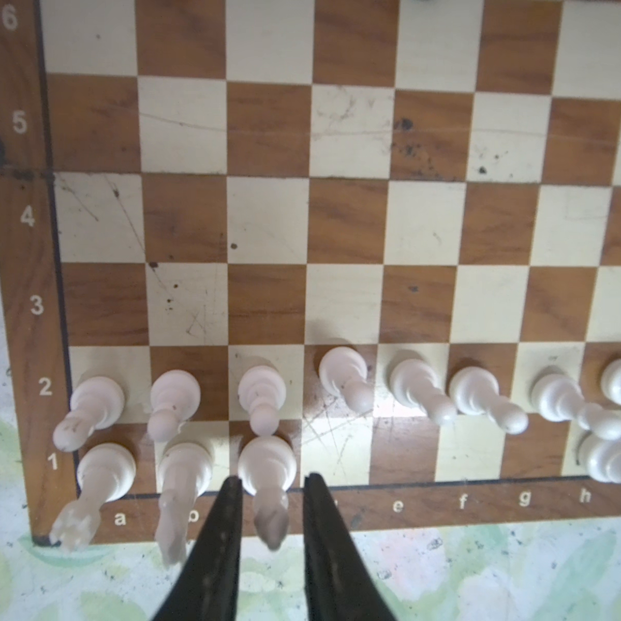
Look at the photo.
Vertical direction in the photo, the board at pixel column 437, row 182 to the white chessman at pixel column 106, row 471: down.
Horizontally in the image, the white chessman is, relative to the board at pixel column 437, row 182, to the left.
